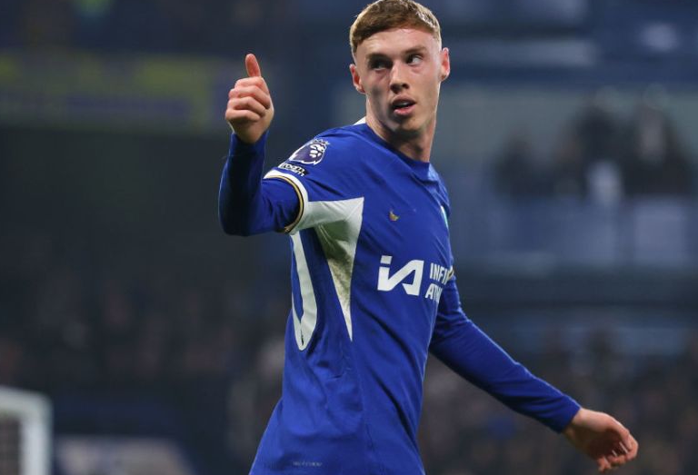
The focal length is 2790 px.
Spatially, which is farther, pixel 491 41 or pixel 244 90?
pixel 491 41

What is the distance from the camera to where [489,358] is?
6.70m

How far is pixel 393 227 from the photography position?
584 centimetres

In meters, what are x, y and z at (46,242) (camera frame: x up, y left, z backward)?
(-0.06, 3.31, -30.57)

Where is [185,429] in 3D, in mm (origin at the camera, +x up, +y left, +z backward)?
(-1846, 1570, -26867)

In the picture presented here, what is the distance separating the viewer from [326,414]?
224 inches

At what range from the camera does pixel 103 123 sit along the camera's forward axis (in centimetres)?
3183

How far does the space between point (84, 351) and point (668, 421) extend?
5.86 m

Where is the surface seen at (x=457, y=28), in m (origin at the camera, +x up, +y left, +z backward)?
(2.62, -1.36, -35.08)

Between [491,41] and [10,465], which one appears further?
[491,41]

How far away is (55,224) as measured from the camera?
104 feet

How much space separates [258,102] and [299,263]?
0.87 meters

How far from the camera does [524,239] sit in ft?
109

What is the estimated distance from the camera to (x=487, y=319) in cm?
3358

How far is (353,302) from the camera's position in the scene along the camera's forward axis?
18.9 ft

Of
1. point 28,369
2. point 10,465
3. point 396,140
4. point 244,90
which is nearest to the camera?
point 244,90

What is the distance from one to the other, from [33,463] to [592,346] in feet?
54.8

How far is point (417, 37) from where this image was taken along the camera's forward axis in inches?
234

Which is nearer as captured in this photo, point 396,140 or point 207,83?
point 396,140

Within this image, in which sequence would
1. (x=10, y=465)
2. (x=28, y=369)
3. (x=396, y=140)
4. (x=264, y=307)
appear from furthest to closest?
1. (x=264, y=307)
2. (x=28, y=369)
3. (x=10, y=465)
4. (x=396, y=140)

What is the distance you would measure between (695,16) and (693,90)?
0.95 metres

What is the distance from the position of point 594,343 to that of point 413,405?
74.1 feet

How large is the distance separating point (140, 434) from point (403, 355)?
21.0 meters
